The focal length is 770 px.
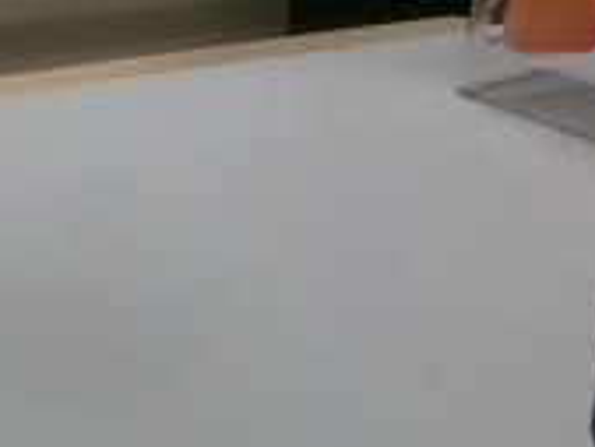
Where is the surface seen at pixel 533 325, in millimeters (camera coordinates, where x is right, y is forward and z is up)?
(82, 291, -37)

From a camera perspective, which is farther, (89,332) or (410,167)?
(410,167)

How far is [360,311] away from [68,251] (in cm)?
11.5

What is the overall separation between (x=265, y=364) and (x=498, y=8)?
310 mm

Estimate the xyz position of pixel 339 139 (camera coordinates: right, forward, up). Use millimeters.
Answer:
(20, 424, 45)

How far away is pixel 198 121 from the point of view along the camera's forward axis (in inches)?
16.81

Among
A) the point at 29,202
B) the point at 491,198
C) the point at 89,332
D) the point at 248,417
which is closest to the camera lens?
the point at 248,417

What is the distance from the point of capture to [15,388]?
22.4cm

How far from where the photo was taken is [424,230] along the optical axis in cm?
34.5

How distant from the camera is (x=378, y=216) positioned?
0.351 metres

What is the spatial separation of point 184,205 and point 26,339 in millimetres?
113

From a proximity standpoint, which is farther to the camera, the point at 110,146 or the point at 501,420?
the point at 110,146

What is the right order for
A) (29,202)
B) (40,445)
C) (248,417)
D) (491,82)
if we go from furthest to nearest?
(491,82) → (29,202) → (248,417) → (40,445)

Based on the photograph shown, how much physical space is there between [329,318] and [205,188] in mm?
108

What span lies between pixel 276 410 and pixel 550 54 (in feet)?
1.031

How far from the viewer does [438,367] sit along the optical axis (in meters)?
0.263

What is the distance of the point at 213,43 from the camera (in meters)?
1.878

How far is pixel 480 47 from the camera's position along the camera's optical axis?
49.2 centimetres

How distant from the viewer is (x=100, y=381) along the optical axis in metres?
0.233

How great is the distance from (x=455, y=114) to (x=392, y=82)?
5.6 cm

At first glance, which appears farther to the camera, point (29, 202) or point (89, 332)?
point (29, 202)

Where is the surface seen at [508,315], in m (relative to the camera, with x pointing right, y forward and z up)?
(0.074, 0.295, -0.034)

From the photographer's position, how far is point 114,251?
29.9cm
